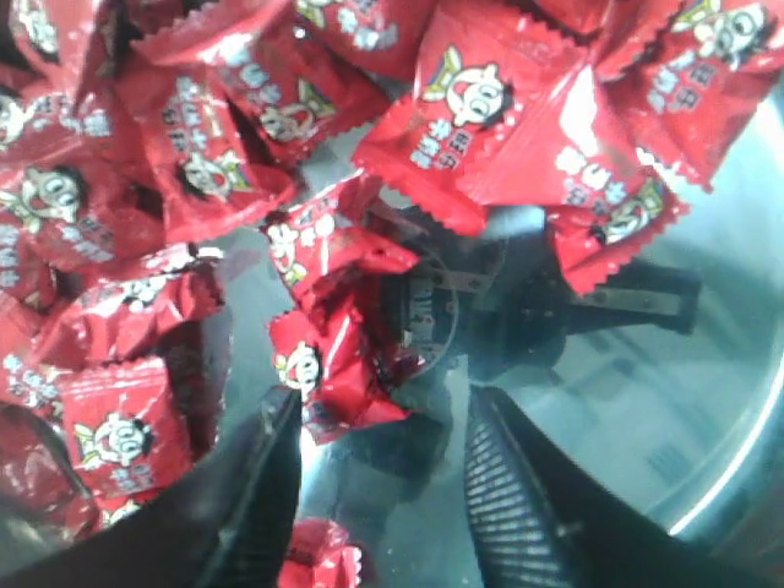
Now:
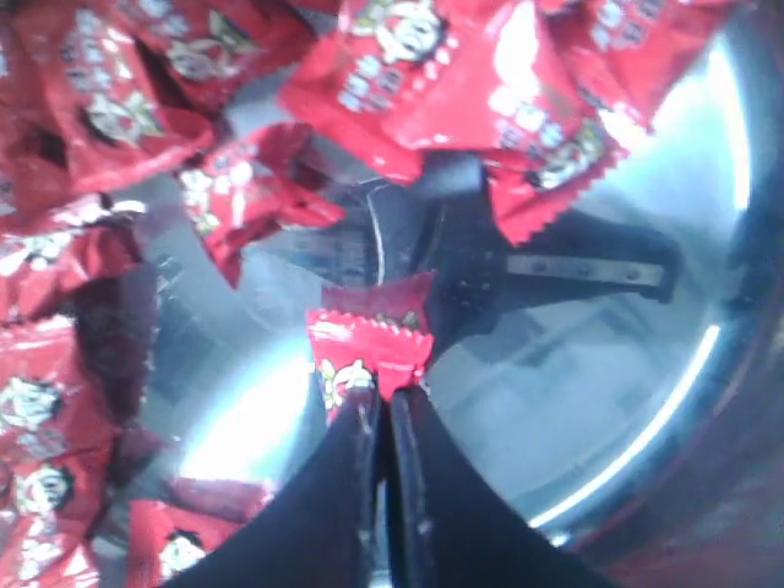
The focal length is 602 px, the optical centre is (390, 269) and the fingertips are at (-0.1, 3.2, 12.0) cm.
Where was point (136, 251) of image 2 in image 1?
[218, 294]
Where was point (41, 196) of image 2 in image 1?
[136, 245]
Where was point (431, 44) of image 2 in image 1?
[498, 108]
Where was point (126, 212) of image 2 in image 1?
[208, 258]
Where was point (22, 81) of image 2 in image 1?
[123, 139]
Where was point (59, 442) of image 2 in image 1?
[147, 478]
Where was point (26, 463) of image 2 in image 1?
[114, 498]
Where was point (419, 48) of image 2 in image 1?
[487, 111]
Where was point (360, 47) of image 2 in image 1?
[432, 110]
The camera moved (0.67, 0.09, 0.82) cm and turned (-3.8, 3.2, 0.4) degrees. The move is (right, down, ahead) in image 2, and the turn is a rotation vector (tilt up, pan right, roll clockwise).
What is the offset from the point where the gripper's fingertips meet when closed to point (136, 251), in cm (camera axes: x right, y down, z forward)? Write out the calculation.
In image 1: (218, 294)
Lens distortion: small
Without the rotation = (218, 294) rotated by (3.8, -3.2, -0.4) degrees = (181, 255)
Parallax in x = 181 - 136 = 45 px
Pixels from centre = 181 - 390 = -209 px
Depth = (focal length · move right - pixels from centre · move ahead) / parallax = (602 · 0.67 - (-209) · 0.82) / 45 = (403.34 - (-171.38)) / 45 = 574.72 / 45 = 12.8 cm
Right of the camera = (x - centre x) · depth / focal length = (136 - 390) · 12.8 / 602 = -5.4 cm
Down from the camera = (y - centre y) · depth / focal length = (251 - 269) · 12.8 / 602 = -0.4 cm
From the fingertips = (right, down, depth) - fingertips = (-5.4, -0.4, 12.8) - (-0.1, 3.2, 12.0) = (-5.3, -3.6, 0.8) cm
If I closed now, would that point be between the fingertips? no
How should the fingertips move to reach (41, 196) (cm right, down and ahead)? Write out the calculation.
In image 1: (136, 245)
Lens distortion: small
Without the rotation = (136, 245) rotated by (3.8, -3.2, -0.4) degrees = (94, 206)
Parallax in x = 94 - 41 = 53 px
Pixels from centre = 94 - 390 = -296 px
Depth = (focal length · move right - pixels from centre · move ahead) / parallax = (602 · 0.67 - (-296) · 0.82) / 53 = (403.34 - (-242.72)) / 53 = 646.06 / 53 = 12.2 cm
Right of the camera = (x - centre x) · depth / focal length = (41 - 390) · 12.2 / 602 = -7.1 cm
Down from the camera = (y - centre y) · depth / focal length = (196 - 269) · 12.2 / 602 = -1.5 cm
From the fingertips = (right, down, depth) - fingertips = (-7.1, -1.5, 12.2) - (-0.1, 3.2, 12.0) = (-7.0, -4.7, 0.2) cm
If I closed now, would that point be between the fingertips? no
